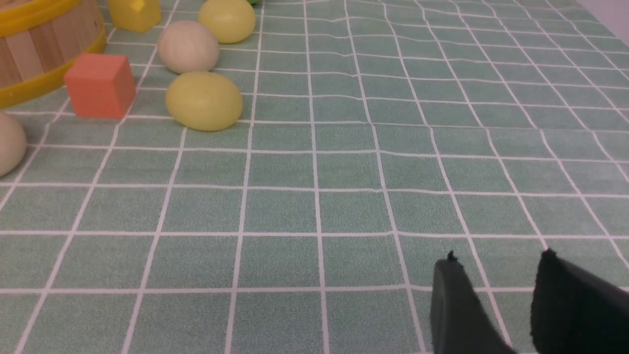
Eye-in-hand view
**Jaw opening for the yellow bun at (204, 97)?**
~56 mm

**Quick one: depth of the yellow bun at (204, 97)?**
~324 mm

